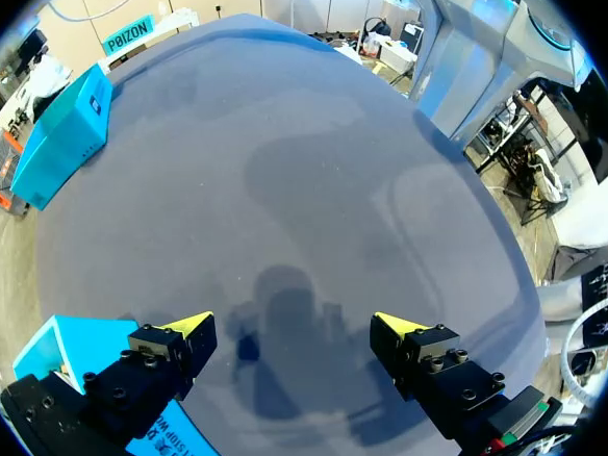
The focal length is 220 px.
For the spot at (x=138, y=242) and the spot at (x=257, y=388), which is farther from the camera? Tell me briefly.
Answer: Farther: the spot at (x=138, y=242)
Note to self: check how much farther the spot at (x=297, y=362) is from the camera than the spot at (x=402, y=344). Tell me briefly.
Answer: The gap is 0.148 metres.
I'd like the distance from the camera to the spot at (x=115, y=281). Tell me briefly.
Answer: Approximately 0.232 metres.
